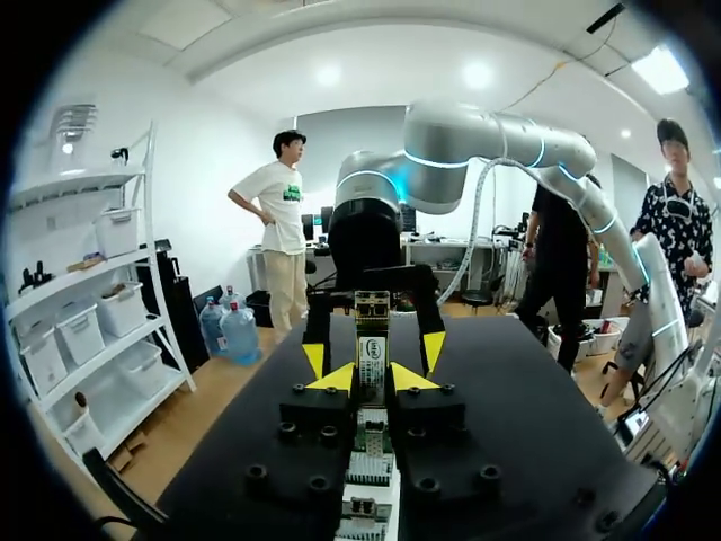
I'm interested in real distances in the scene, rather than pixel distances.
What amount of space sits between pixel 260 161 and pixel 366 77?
1753mm

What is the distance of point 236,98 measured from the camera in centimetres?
184.0

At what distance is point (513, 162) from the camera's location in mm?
299

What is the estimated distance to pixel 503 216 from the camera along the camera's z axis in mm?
2699

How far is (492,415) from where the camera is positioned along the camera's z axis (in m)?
0.312

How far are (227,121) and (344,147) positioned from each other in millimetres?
1579

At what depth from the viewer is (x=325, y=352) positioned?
20.2 centimetres

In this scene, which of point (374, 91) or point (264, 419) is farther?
point (374, 91)

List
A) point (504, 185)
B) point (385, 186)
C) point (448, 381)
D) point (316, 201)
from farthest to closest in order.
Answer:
point (316, 201), point (504, 185), point (448, 381), point (385, 186)

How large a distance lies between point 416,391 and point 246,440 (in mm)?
350

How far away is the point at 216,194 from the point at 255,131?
3.620 feet

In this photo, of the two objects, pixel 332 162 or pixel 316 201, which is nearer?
pixel 332 162

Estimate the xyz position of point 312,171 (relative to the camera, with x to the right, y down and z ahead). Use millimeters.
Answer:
(-814, -1434, 2989)

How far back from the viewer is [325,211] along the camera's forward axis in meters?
2.953

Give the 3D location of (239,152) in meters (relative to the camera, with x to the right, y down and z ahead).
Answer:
(-1.581, -1.470, 2.239)

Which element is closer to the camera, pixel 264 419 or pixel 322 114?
pixel 264 419

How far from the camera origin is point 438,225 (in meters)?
2.854

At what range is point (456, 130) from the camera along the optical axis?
0.821 feet

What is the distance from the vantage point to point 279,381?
424 mm

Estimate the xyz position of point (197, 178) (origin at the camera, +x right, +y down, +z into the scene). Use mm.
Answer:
(-1695, -946, 1710)

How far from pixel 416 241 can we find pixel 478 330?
2030 mm

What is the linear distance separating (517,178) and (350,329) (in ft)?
10.159

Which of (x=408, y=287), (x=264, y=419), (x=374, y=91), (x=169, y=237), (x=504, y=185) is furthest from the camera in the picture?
(x=504, y=185)
